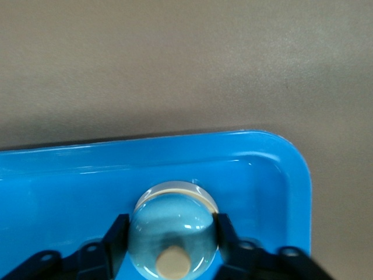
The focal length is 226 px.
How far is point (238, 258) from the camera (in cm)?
10.0
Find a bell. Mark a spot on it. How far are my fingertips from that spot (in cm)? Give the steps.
Where the fingertips would meet: pixel (173, 223), depth: about 16.4 cm
Bell: pixel (174, 227), depth: about 12.9 cm
Ahead = object depth - fingertip depth = 12.9 - 16.4 = -3.5 cm
Right of the fingertips: about 0.3 cm
Down from the fingertips: about -1.0 cm
Distance = sqrt(ahead^2 + right^2 + down^2) = sqrt((-3.5)^2 + 0.3^2 + (-1.0)^2) = 3.7 cm
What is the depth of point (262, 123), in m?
0.151
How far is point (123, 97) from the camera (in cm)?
14.8
